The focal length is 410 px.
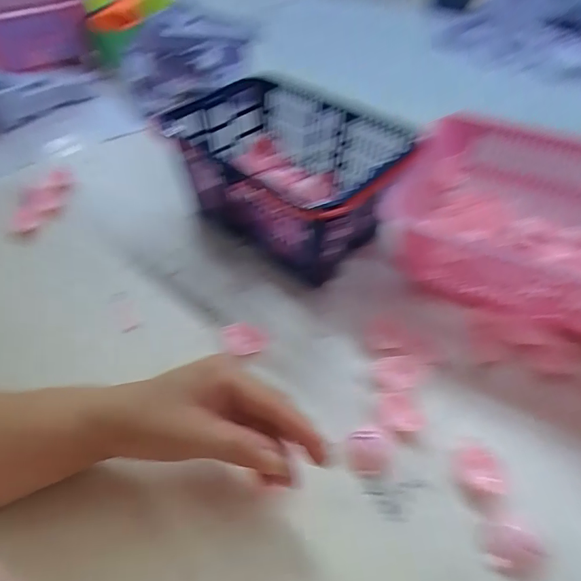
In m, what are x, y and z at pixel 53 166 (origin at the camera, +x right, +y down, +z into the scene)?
(-0.313, -0.164, 0.550)

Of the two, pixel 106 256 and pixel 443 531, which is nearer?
pixel 443 531

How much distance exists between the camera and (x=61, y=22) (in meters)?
0.71

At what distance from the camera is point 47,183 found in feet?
1.73

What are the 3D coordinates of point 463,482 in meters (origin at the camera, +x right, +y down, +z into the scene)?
(0.120, 0.132, 0.286)

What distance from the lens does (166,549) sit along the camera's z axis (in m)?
0.27

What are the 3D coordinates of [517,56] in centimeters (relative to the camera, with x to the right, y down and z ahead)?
(44.5, -45.8, 80.6)

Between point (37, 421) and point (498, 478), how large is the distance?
0.979 ft

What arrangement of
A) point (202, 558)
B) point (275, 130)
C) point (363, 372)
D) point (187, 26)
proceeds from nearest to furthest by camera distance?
point (202, 558) → point (363, 372) → point (275, 130) → point (187, 26)

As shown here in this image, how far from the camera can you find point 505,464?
11.35 inches

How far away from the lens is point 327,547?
0.888 ft

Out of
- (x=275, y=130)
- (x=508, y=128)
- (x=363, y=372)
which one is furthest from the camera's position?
(x=275, y=130)

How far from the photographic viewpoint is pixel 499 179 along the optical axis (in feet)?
1.50

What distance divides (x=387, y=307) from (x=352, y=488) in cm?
16.2

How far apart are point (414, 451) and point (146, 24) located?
2.259 feet

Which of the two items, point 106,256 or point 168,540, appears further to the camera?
point 106,256

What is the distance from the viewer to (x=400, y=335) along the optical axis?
1.188ft

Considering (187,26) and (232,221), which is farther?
(187,26)

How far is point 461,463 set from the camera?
29.2 centimetres

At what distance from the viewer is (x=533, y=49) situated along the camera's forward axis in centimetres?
77.9

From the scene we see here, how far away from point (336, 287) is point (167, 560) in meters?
0.26

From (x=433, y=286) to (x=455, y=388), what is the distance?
10.9 centimetres

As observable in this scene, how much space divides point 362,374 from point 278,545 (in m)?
0.14
